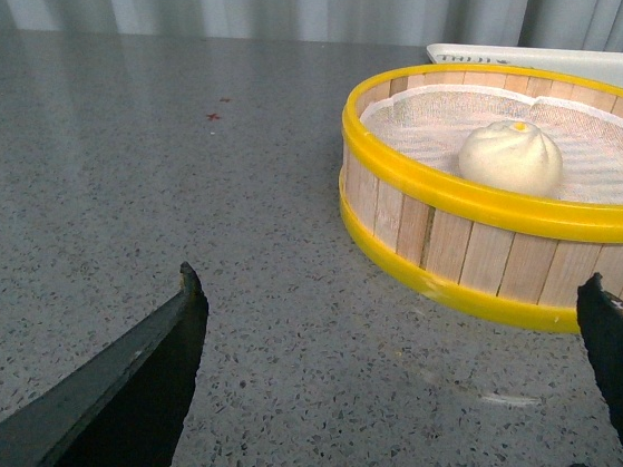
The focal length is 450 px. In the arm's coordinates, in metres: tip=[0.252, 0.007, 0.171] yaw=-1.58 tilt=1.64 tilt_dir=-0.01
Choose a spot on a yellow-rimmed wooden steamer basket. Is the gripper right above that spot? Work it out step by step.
Yellow-rimmed wooden steamer basket: pixel (500, 255)
Spot straight below the gripper: below the picture
Error right in the picture ≈ 0.059 m
Error up in the picture ≈ 0.083 m
Picture right, in the arm's axes = (cos(yaw), sin(yaw)) = (cos(-1.58), sin(-1.58)) = (-0.009, -1.000)
Picture up, in the arm's axes = (-sin(yaw), cos(yaw)) = (1.000, -0.009)
Move = error right × picture right + error up × picture up = 0.059 × (-0.009, -1.000) + 0.083 × (1.000, -0.009) = (0.082, -0.060) m
Goal = tip + move = (0.252, 0.007) + (0.082, -0.060) = (0.334, -0.053) m
Distance to move = √(0.082² + (-0.060)²) = 0.102 m
Lined up (within 0.02 m)? 0.102 ≥ 0.02, so no
